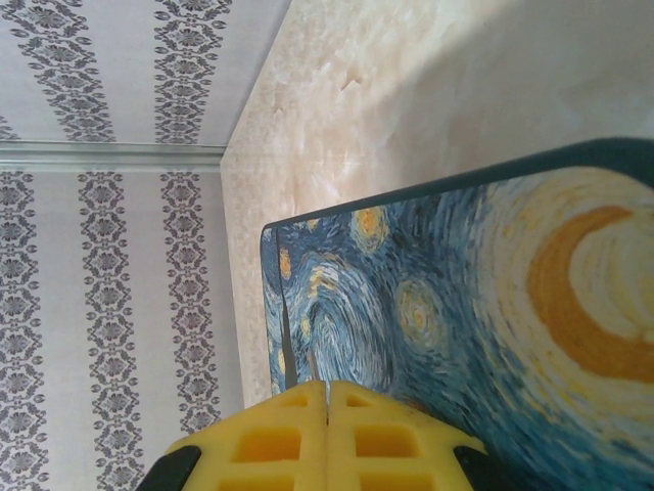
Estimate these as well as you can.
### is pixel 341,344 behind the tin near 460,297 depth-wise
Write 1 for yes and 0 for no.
1

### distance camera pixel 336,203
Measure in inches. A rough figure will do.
About 11 inches

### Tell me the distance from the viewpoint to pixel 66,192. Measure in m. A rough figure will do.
About 0.68 meters

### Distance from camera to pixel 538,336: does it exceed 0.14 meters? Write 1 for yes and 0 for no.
0

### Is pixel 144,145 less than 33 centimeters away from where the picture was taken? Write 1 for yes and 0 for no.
0

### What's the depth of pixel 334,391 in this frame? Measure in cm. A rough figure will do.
About 8 centimeters

